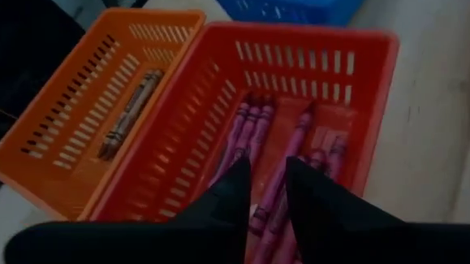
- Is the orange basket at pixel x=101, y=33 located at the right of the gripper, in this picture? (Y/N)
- N
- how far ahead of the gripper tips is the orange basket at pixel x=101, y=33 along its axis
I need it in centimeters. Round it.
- 14 cm
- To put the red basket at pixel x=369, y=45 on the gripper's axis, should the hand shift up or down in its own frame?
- up
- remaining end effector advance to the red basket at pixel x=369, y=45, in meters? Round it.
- 0.04 m
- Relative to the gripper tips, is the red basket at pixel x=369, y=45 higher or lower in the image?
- higher
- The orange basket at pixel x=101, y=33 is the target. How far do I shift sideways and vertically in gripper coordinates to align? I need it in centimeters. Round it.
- 13 cm to the left, 5 cm up
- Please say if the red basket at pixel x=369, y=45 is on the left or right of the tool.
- right
